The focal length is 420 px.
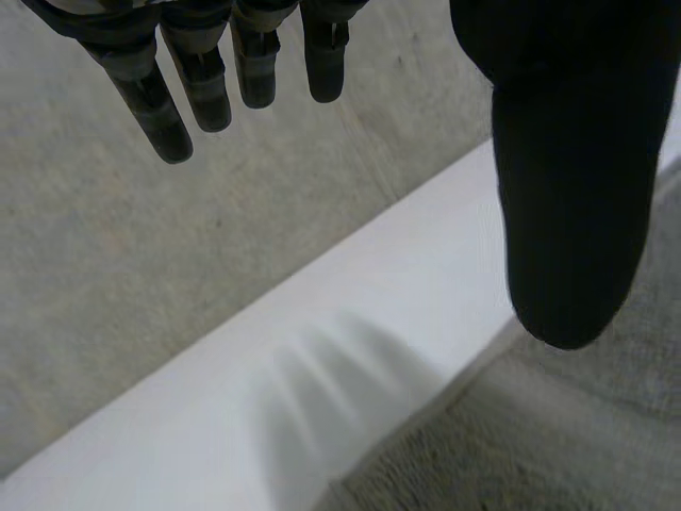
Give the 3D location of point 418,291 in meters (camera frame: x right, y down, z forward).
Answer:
(0.063, 0.026, 0.341)

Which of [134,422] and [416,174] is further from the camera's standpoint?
[416,174]

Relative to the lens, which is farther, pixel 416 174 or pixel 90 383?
pixel 416 174

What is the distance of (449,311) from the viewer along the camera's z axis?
29.8 centimetres

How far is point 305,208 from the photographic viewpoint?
1.700 feet

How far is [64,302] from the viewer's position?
43.7 centimetres

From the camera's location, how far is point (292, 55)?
1.609 ft

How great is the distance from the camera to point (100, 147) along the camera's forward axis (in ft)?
1.42

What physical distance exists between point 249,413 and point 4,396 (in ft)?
0.99

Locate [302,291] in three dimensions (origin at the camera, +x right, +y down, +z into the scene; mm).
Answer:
(-43, 35, 459)

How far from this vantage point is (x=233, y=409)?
32.8 centimetres

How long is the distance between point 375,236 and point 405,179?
0.391 ft

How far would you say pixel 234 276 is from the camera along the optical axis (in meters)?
0.50

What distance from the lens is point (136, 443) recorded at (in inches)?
13.85

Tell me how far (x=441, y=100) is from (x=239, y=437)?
485 mm

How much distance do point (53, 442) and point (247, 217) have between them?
0.32 meters

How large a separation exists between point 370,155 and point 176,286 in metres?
0.29

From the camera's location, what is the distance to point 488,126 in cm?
59.9

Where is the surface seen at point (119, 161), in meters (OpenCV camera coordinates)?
(-0.235, -0.104, 0.440)

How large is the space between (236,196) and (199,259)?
0.277 ft
